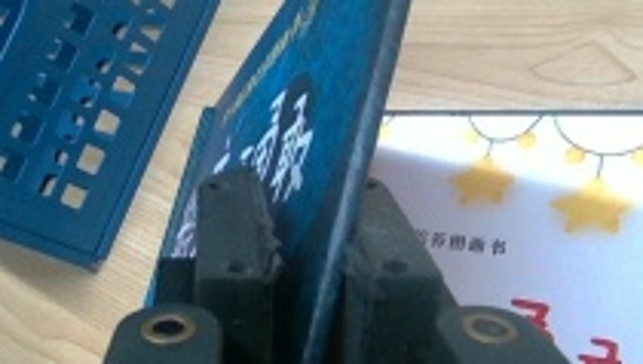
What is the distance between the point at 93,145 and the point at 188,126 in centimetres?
4.8

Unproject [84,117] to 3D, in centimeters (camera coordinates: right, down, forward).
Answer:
(-10.7, -2.9, 28.8)

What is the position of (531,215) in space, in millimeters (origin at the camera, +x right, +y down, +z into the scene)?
(64, 10, 217)

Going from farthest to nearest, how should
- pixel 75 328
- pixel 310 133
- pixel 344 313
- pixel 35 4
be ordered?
pixel 75 328
pixel 35 4
pixel 310 133
pixel 344 313

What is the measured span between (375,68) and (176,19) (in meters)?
0.251

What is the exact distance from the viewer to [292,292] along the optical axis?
3.53 inches

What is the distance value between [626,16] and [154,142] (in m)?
0.204

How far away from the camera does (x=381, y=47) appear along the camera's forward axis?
89 mm

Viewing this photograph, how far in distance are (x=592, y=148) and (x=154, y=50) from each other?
0.195 meters

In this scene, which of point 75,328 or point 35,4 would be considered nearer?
point 35,4

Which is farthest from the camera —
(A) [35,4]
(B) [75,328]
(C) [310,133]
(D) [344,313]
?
(B) [75,328]

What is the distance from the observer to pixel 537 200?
0.218 meters

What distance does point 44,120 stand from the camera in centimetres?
27.2

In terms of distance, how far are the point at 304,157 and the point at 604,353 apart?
0.126 meters

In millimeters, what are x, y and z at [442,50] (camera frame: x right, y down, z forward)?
(44, -49, 256)

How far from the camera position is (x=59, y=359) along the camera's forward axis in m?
0.302

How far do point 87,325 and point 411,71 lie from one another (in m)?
0.185

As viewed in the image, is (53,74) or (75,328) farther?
(75,328)

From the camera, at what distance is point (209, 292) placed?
7.7 cm

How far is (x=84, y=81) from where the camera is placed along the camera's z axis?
0.283 metres

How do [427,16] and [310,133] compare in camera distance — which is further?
[427,16]

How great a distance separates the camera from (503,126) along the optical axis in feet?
0.762

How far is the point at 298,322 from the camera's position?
8.5 cm
